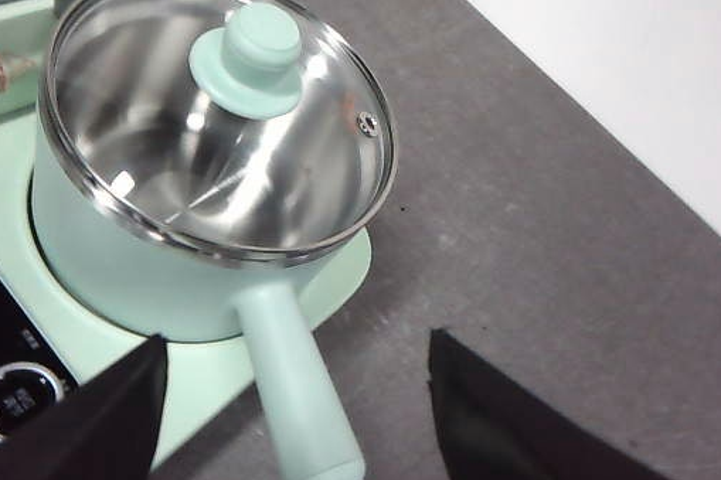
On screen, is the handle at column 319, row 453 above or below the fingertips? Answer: below
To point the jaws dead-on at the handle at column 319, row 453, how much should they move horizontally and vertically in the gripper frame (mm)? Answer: 7mm to the right and 97mm down
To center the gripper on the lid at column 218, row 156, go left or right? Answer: left
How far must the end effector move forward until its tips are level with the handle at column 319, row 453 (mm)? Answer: 78mm
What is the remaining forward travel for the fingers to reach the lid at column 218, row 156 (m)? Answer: 0.180m
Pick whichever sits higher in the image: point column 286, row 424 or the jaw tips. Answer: the jaw tips
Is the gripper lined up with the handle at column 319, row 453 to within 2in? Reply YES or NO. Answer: NO
